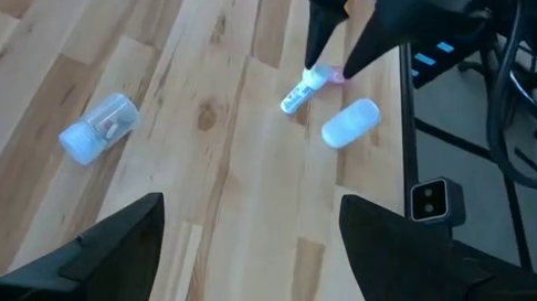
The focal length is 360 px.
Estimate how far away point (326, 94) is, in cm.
44.1
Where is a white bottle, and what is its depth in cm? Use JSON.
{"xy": [316, 75], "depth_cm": 35.0}
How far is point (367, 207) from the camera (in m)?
0.094
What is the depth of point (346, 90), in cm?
45.6
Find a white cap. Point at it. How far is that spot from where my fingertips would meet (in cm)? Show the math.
Where the fingertips would meet: pixel (259, 212), depth ~ 11.0 cm
White cap: pixel (355, 120), depth ~ 36.7 cm
Ahead = object depth - fingertip depth = 36.7 - 11.0 = 25.7 cm
Right of the fingertips ~ 12.2 cm
Down from the fingertips ~ -4.9 cm
Straight-line distance = sqrt(ahead**2 + right**2 + down**2) = sqrt(25.7**2 + 12.2**2 + (-4.9)**2) = 28.9 cm
